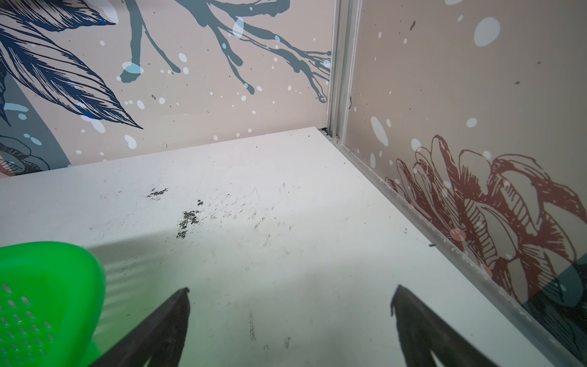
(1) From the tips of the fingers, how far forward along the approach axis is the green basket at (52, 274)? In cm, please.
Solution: The forward distance from the fingertips along the approach axis to the green basket at (52, 274) is 2.8 centimetres.
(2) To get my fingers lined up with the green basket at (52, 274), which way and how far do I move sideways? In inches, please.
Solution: Measured sideways from the fingers, the position of the green basket at (52, 274) is 5.7 inches left.
